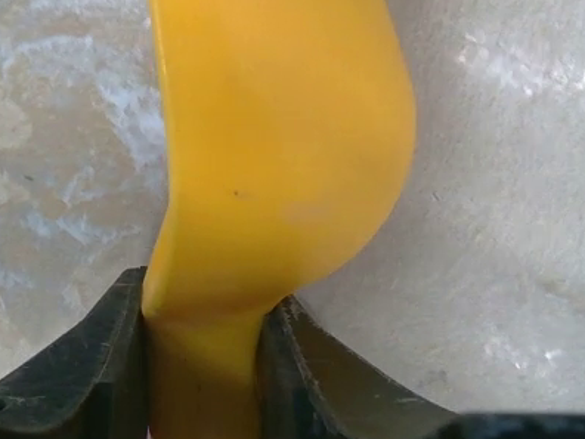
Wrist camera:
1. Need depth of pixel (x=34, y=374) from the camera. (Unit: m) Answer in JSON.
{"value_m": 0.084}
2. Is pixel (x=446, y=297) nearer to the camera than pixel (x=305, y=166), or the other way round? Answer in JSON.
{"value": "pixel (x=305, y=166)"}
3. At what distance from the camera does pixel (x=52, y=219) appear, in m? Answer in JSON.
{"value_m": 0.155}
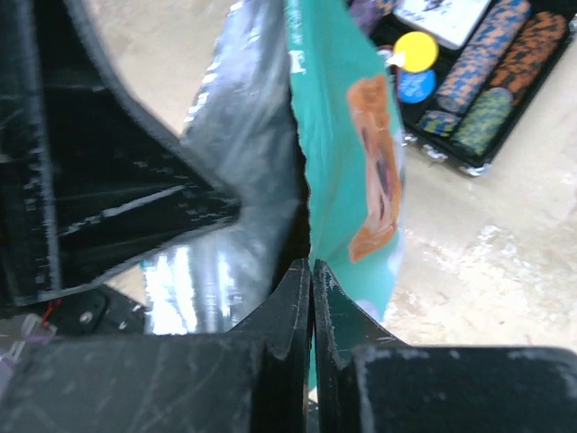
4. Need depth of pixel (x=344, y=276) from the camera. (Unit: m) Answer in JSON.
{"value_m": 0.175}
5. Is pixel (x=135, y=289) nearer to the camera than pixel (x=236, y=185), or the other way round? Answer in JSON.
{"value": "pixel (x=236, y=185)"}
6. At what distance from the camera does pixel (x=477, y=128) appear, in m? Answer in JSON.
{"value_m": 0.421}
